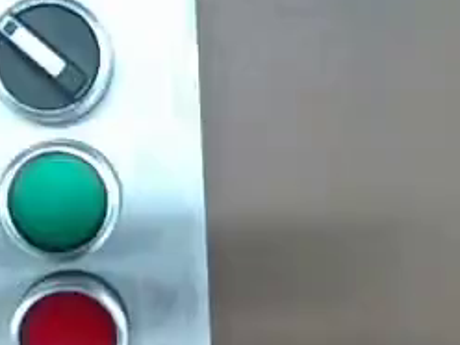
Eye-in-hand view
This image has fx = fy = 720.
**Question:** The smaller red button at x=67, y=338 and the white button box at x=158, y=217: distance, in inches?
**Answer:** Straight line: 1.5 inches.

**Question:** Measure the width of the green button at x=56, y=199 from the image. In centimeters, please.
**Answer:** Something like 2.4 centimeters.

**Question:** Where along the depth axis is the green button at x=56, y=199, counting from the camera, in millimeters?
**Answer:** It's about 172 millimeters away.

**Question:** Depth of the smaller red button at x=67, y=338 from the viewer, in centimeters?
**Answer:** Depth: 17.5 centimeters.

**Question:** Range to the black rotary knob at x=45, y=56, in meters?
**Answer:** 0.164 meters, roughly.

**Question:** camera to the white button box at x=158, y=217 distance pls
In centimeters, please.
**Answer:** Maybe 18.1 centimeters.

